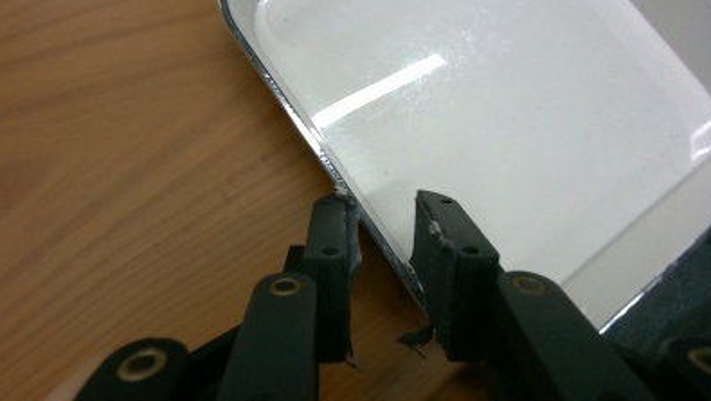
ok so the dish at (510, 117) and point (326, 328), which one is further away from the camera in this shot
the dish at (510, 117)
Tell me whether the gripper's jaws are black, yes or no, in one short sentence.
Yes, the gripper's jaws are black.
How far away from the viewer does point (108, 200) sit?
11.1 cm
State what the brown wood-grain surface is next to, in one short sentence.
The wood-grain surface is next to the white tray with a dark rim.
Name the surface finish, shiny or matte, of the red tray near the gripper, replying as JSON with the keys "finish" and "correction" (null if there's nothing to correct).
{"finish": "shiny", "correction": "The tray is white with a dark rim, not red."}
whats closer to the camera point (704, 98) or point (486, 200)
point (486, 200)
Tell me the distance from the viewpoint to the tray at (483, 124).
13.4 cm
